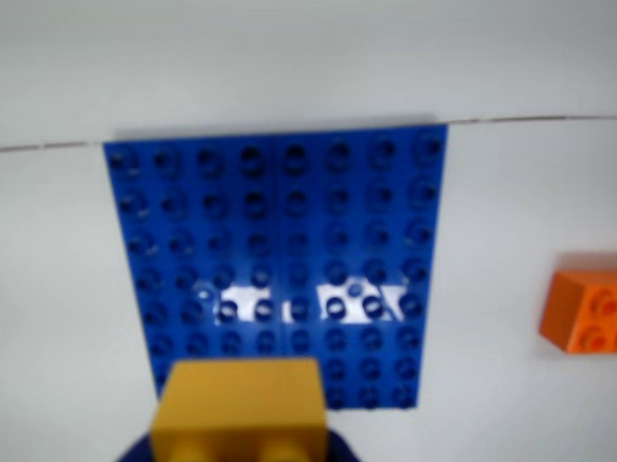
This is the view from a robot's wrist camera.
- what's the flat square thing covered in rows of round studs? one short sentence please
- it's a baseplate for toy building bricks.
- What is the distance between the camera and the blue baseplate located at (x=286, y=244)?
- 28.8 centimetres from the camera.
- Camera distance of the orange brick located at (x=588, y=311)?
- That's 29.3 centimetres.
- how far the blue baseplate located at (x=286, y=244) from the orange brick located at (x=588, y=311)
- About 10.4 centimetres apart.
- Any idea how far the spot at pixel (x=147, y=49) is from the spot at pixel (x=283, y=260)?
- Best guess: 8.1 centimetres.
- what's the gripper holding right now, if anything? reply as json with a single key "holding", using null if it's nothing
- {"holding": "yellow brick"}
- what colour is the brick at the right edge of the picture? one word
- orange
